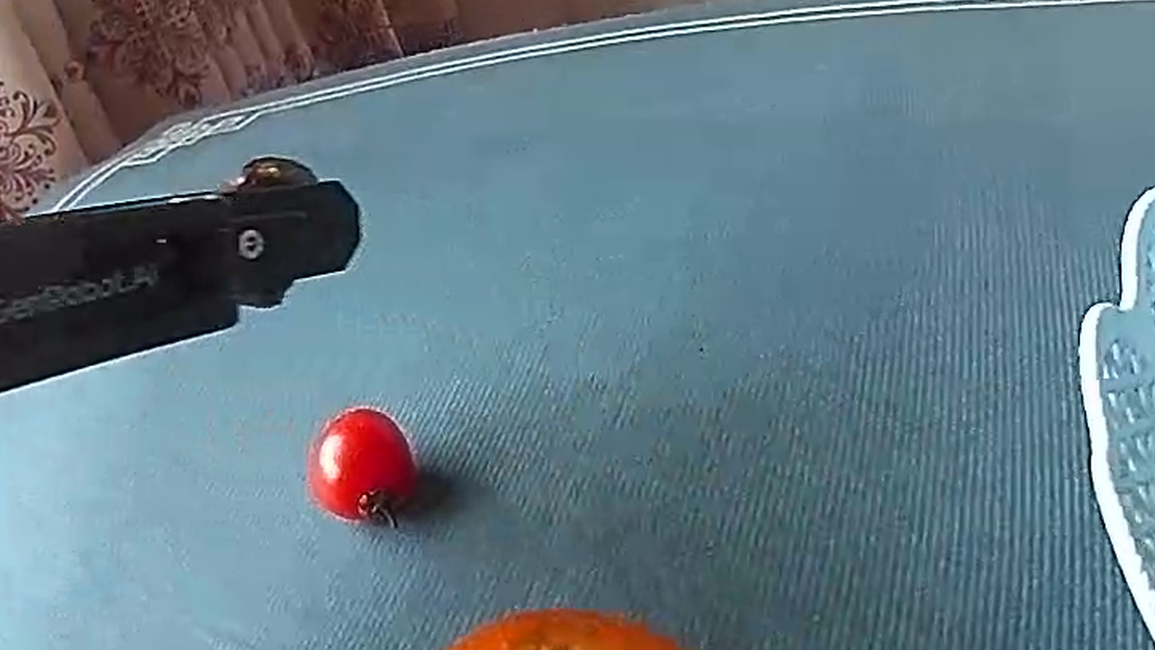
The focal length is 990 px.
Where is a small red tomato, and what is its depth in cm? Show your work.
Pixel: (357, 459)
Endpoints: (321, 507), (398, 430)
Apparent span = √((398 − 321)² + (507 − 430)²) = 109 px
True span ≈ 2.8 cm
Distance = focal length × true span / apparent span = 990 × 2.8 / 109 = 25.4 cm
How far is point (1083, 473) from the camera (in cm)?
20.3
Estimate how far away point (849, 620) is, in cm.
19.7
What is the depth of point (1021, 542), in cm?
19.7
